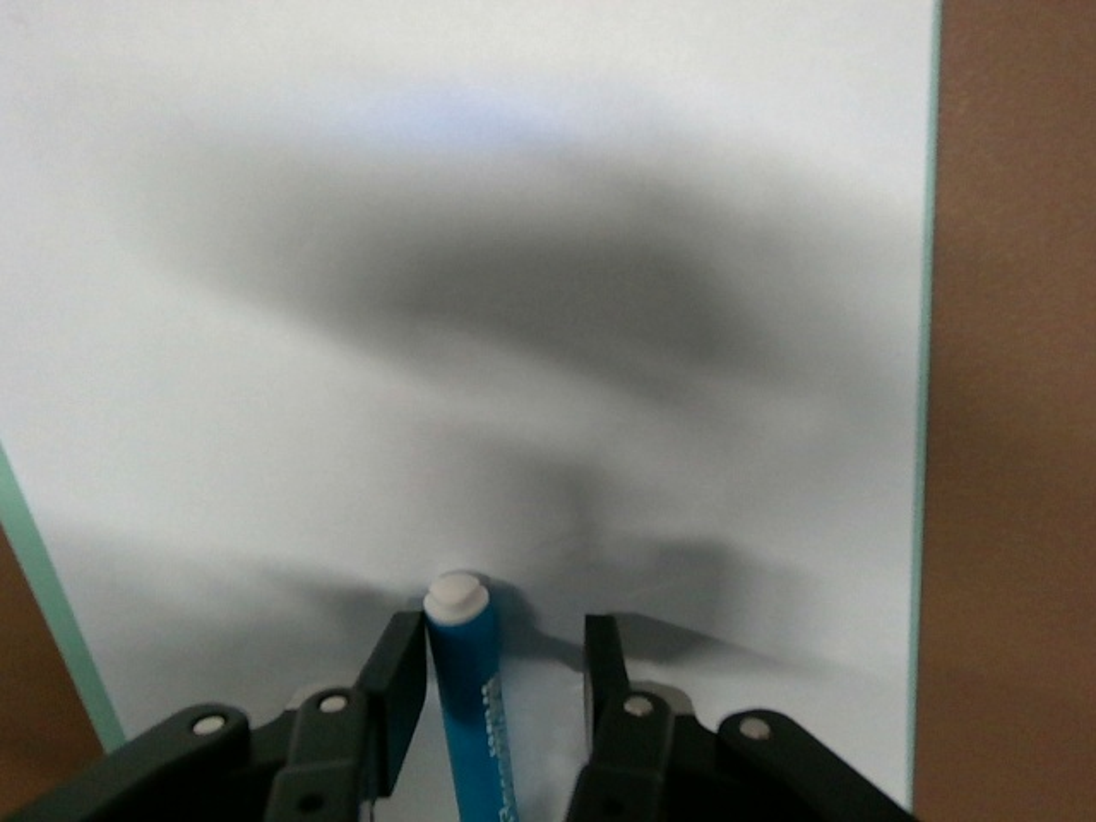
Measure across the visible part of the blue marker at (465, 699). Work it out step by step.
Physical span ≈ 1.4 cm
Edge pixels: (443, 703), (501, 694)
Span in the image = √((501 − 443)² + (703 − 694)²) = 59 px
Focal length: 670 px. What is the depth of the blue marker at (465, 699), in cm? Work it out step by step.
Distance = focal length × physical span ÷ span in the image = 670 × 1.4 ÷ 59 = 15.9 cm
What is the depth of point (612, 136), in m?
0.128
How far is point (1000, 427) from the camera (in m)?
0.142
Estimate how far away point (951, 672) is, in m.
0.163
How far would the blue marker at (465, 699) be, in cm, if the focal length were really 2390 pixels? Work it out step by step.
Distance = focal length × physical span ÷ span in the image = 2390 × 1.4 ÷ 59 = 56.7 cm
